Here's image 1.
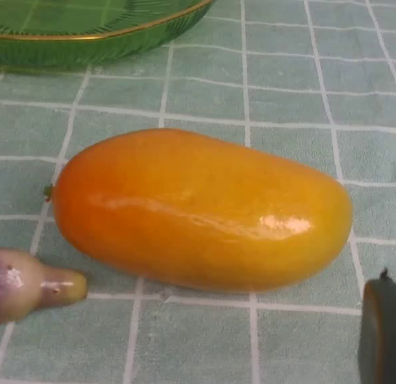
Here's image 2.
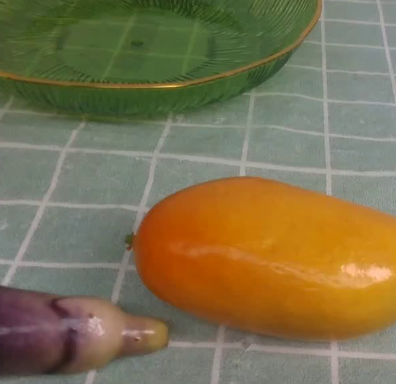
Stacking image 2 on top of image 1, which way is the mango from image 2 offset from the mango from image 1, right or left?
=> right
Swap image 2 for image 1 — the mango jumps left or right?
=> left
